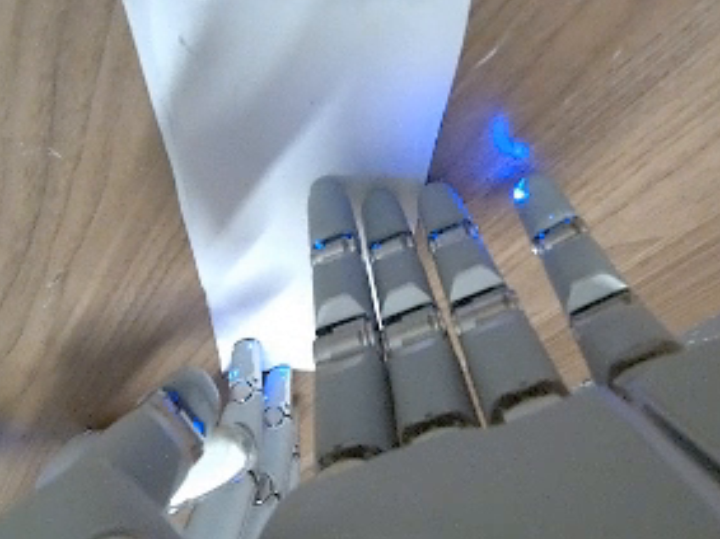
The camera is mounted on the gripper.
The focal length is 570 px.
Need depth of the point at (204, 339) from the camera. Use inches. Digits only.
9.8
Need depth of the point at (90, 321) from the camera. Use inches. Digits only.
9.3
Need depth of the point at (703, 458) from the camera. Use inches. Digits only.
2.5
Need depth of the point at (377, 34) from the camera. Use inches. Digits only.
5.9
Need depth of the point at (510, 270) from the camera. Use inches. Digits only.
9.0
Need depth of the point at (212, 21) from the camera. Use inches. Digits only.
5.6
